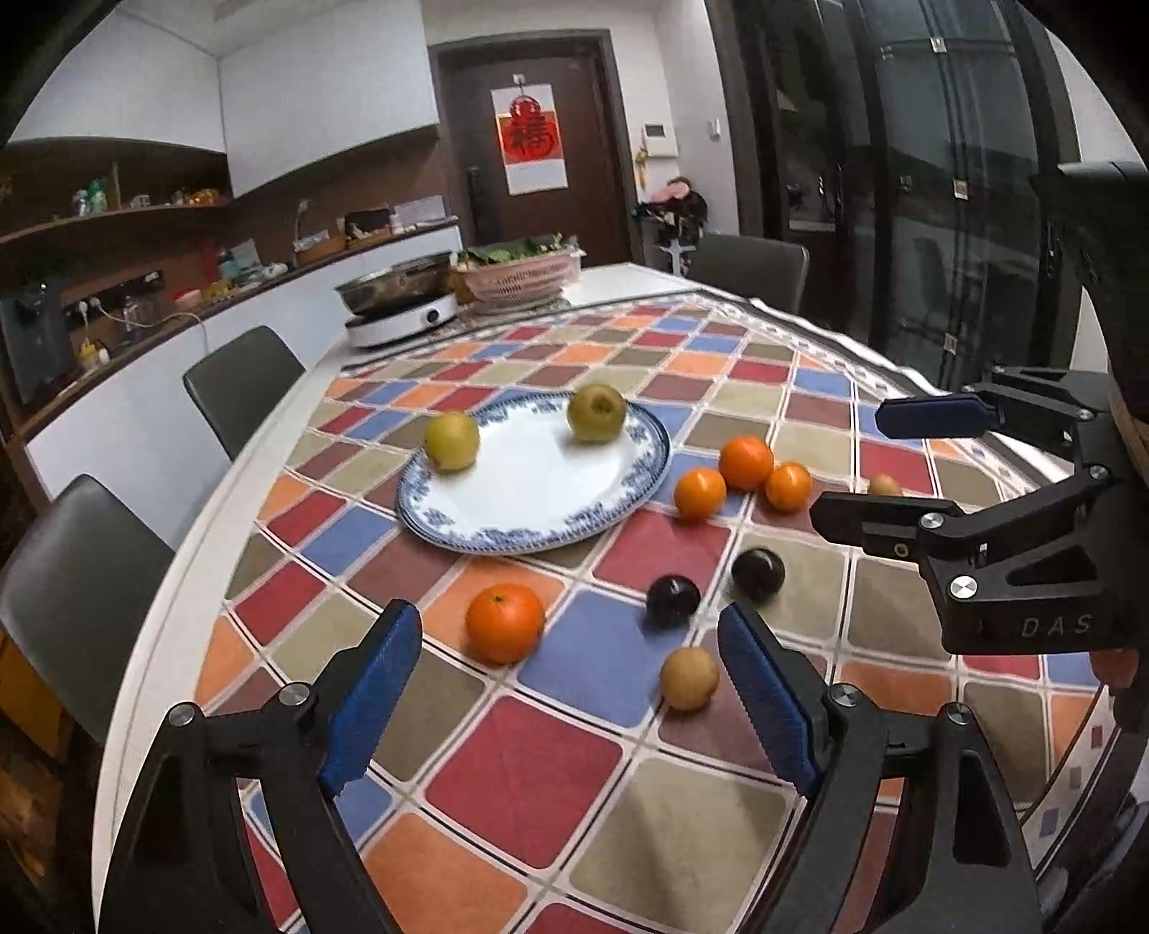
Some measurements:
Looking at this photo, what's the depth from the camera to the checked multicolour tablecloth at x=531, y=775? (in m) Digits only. 0.161
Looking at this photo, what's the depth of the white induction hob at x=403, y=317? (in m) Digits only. 0.743
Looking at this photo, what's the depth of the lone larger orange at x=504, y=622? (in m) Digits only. 0.198
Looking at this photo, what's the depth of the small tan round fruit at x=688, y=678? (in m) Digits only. 0.168
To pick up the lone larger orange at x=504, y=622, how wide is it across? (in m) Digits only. 0.039
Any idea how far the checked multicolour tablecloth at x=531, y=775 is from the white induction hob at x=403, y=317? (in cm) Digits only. 79.0
